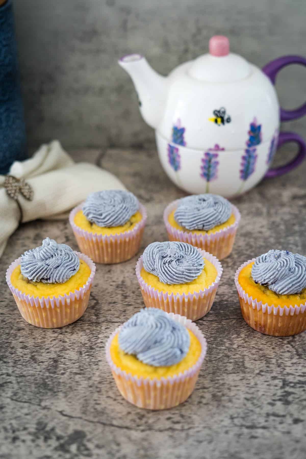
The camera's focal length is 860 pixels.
Along the camera's viewing axis, the yellow cupcake crumb top at (x=149, y=369) is 605 mm out.
Along the camera's viewing axis, the pleated paper cupcake liner at (x=158, y=386) is 602 mm out.
Along the camera's viewing axis, the teapot lid at (x=219, y=64) is 812 mm out.
Along the camera's viewing axis, the lavender frosting swirl at (x=154, y=338) is 603 mm out.
Along the camera's viewing axis, the cupcake at (x=156, y=358) is 601 mm out.
Along the camera's viewing axis, the teapot spout at (x=147, y=87) is 833 mm out.
Width-wise, the teapot spout at (x=147, y=87) comes in at 30 mm.
The estimate for the length of the yellow cupcake crumb top at (x=149, y=369) is 59 mm.
